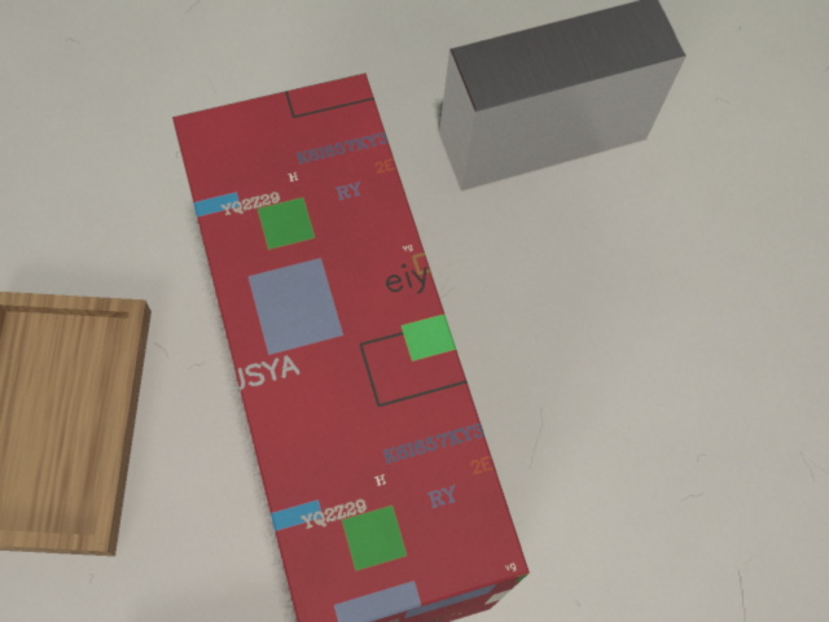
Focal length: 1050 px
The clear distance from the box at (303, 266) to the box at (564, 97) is 4.8 centimeters.
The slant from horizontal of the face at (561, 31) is 0°.
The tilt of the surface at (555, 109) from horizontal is 90°.
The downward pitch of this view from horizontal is 69°.
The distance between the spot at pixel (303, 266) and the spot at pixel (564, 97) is 16.0 centimeters.
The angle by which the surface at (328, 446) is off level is 0°.
